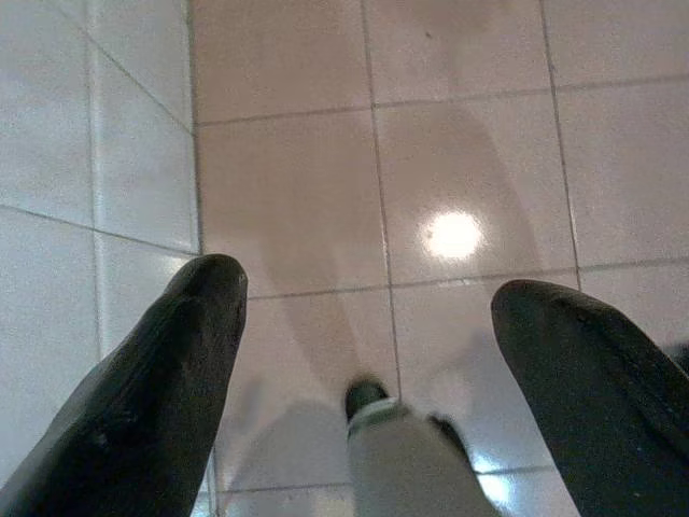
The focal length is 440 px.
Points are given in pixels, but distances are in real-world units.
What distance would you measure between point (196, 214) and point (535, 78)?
556 millimetres

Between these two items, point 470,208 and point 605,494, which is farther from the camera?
point 470,208

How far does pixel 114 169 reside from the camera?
1.424 feet

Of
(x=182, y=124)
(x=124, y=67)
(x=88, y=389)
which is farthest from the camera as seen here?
(x=182, y=124)

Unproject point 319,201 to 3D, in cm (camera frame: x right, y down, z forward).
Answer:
(-4.6, -8.5, 67.1)

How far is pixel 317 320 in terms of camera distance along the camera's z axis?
25.92 inches

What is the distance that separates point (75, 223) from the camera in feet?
1.211

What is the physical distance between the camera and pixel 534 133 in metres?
0.667

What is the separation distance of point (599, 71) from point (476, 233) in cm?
31.1

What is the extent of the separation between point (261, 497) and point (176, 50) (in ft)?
2.169

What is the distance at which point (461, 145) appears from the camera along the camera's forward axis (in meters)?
0.670

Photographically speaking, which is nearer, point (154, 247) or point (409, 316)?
point (154, 247)

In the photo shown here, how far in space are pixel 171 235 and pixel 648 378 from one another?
57.0cm

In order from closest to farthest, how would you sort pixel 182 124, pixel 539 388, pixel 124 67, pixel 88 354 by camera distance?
1. pixel 539 388
2. pixel 88 354
3. pixel 124 67
4. pixel 182 124

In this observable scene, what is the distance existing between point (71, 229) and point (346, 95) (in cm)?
45.2

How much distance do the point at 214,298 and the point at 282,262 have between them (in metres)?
0.589

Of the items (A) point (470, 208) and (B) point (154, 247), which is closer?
(B) point (154, 247)

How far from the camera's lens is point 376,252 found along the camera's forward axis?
0.661 metres

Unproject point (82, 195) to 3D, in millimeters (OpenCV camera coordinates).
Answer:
(-232, -54, 381)

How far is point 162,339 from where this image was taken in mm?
66

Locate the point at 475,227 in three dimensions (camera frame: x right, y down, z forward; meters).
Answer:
(0.188, -0.045, 0.660)

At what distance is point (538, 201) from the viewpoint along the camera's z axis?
2.162 feet

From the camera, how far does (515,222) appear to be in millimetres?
658
